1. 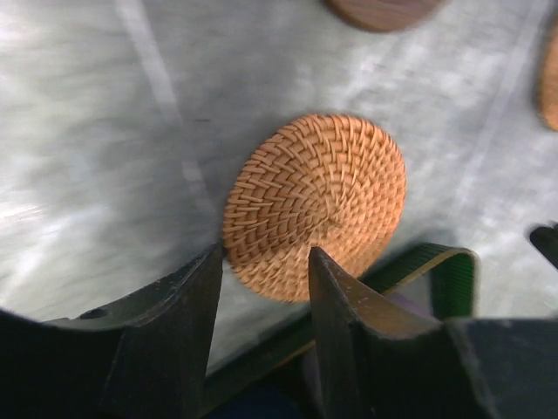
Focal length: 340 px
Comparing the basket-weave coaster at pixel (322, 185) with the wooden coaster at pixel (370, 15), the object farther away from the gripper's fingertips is the wooden coaster.
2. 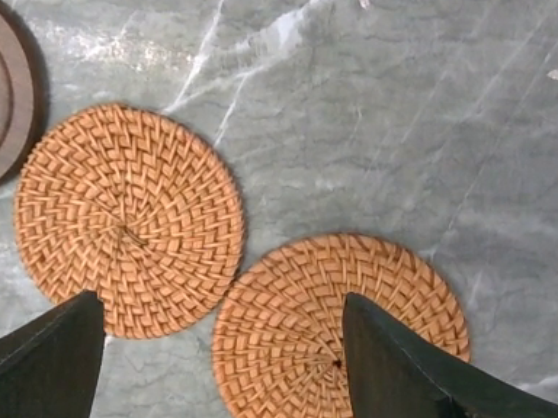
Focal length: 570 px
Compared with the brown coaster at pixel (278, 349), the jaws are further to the left in the image.
